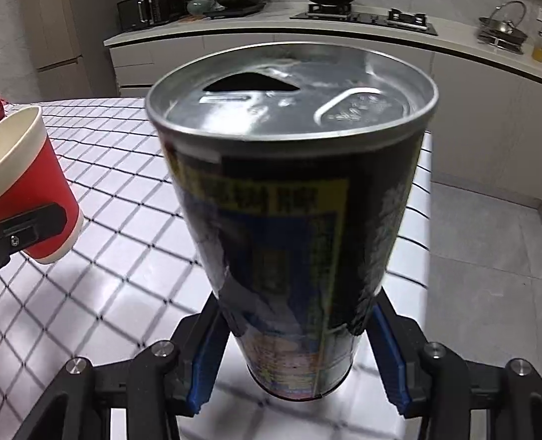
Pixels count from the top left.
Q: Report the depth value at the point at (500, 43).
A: 105.3 centimetres.
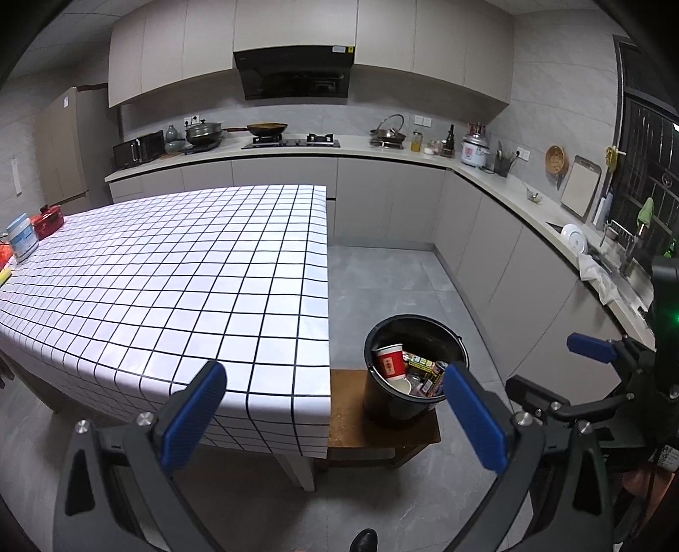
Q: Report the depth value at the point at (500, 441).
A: 6.1 centimetres.
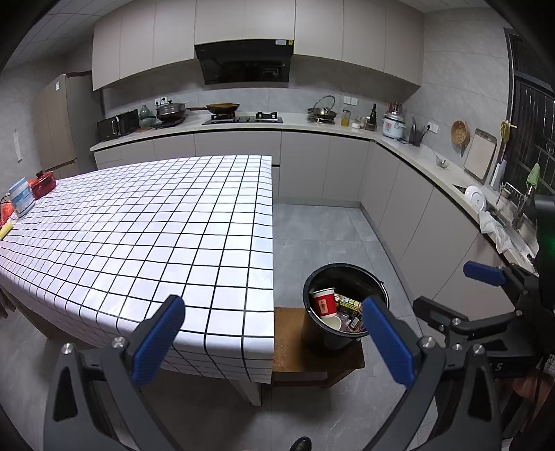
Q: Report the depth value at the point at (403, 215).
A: 130.9 centimetres.
